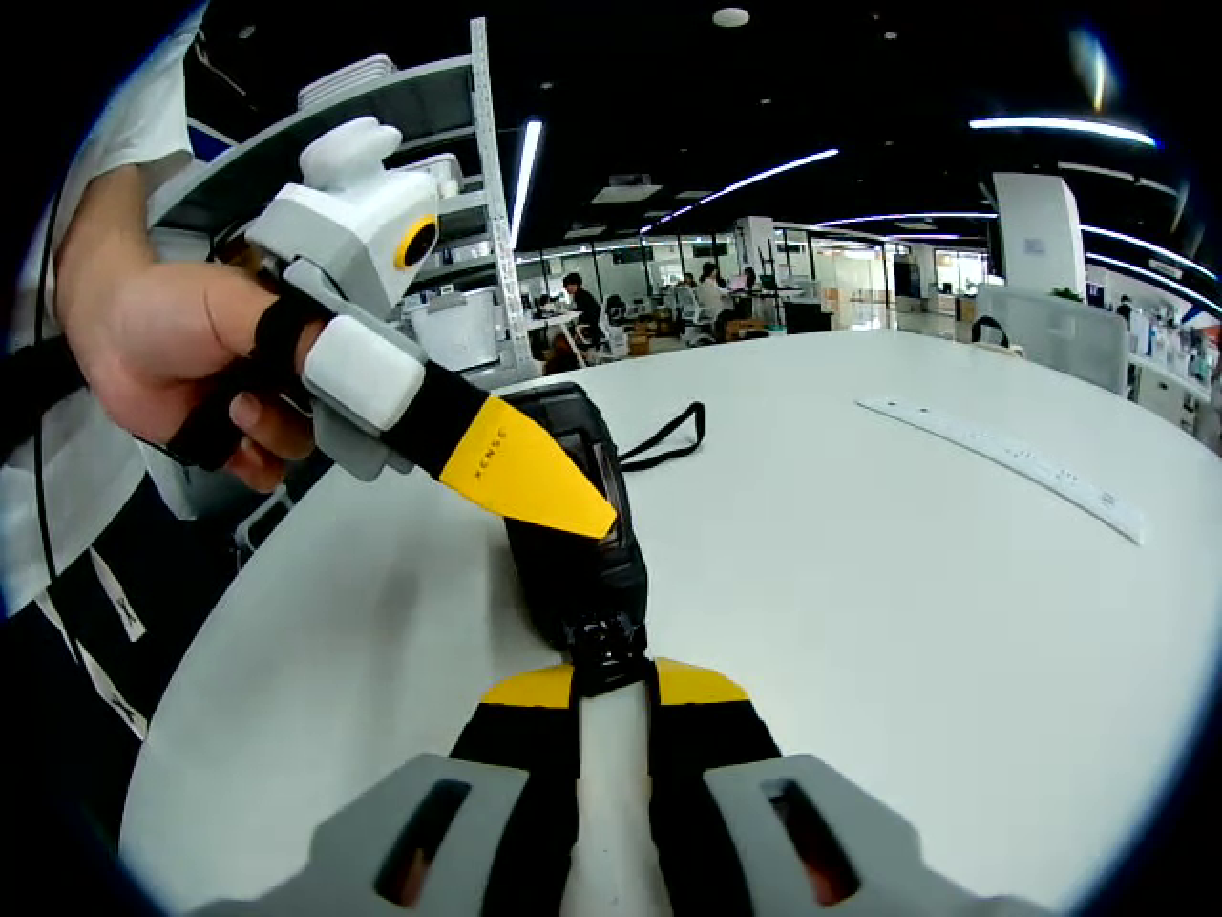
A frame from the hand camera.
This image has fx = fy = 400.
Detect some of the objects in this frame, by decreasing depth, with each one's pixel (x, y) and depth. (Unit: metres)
- office chair: [699, 323], 4.562 m
- white plastic bin: [457, 329], 1.144 m
- white plastic bin: [445, 169], 0.946 m

